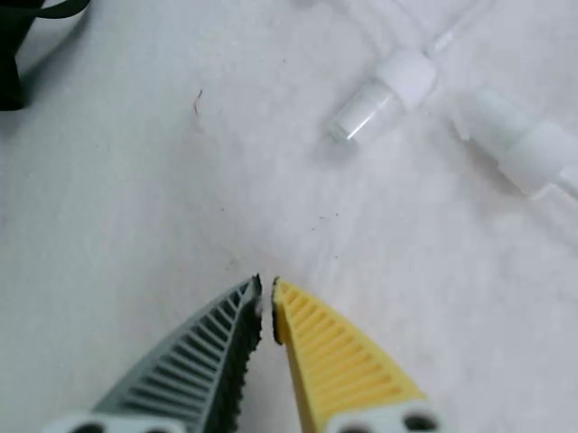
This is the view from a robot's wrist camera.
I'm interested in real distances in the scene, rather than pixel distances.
Distance of pixel (469, 139) relative to pixel (148, 318)?
=> 0.152 m
Camera-to-pixel (241, 303) range?
=> 0.116 m
Check whether the distance from the camera to pixel (302, 89) is below 0.1 m.
=> No
What distance is pixel (148, 318) from the camera at?
=> 0.176 m
Along the viewing direction, how far away is pixel (45, 257)?
=> 0.198 m
For pixel (43, 131) and pixel (469, 139), how much farther from the camera is the first?
=> 0.060 m
Please report the distance between the lens and pixel (374, 254).
=> 0.161 m
